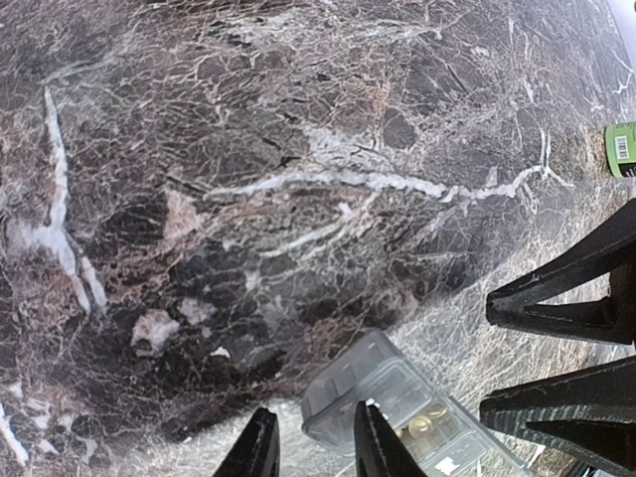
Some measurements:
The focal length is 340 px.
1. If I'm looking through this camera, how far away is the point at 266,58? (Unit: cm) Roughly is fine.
10 cm
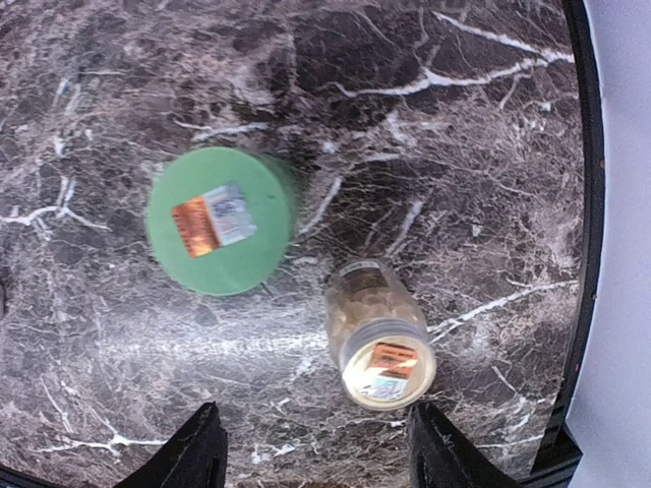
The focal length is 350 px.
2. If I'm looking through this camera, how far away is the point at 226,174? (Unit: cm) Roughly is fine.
10 cm
